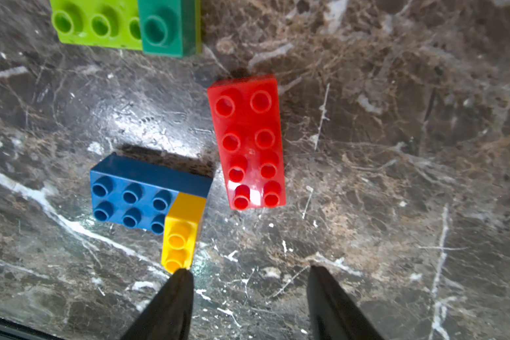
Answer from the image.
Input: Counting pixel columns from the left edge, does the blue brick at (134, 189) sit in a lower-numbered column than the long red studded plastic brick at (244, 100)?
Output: yes
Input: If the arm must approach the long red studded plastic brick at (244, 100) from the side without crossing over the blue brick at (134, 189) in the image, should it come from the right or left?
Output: right
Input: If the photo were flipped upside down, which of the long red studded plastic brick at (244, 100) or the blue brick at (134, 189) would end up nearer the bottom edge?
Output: the long red studded plastic brick
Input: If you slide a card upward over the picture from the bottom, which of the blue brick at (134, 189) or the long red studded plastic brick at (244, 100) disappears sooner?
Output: the blue brick
